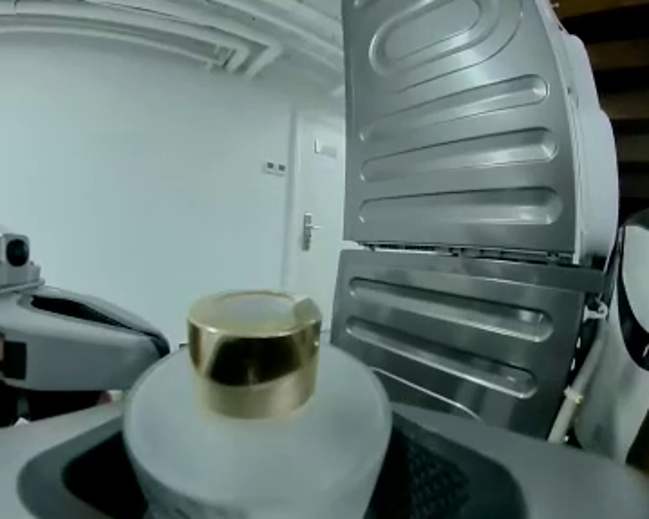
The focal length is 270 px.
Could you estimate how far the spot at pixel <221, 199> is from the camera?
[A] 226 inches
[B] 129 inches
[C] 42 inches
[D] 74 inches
D

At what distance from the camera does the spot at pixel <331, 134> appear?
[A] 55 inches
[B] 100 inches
B

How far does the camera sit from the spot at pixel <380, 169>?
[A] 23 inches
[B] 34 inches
A

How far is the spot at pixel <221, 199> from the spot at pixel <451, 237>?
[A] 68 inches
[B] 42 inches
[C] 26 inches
A

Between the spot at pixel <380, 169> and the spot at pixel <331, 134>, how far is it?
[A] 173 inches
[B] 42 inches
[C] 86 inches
C

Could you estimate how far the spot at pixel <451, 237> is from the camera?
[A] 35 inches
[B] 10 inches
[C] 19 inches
C

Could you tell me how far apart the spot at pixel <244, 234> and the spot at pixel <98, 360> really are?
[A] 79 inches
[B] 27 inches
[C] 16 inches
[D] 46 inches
A

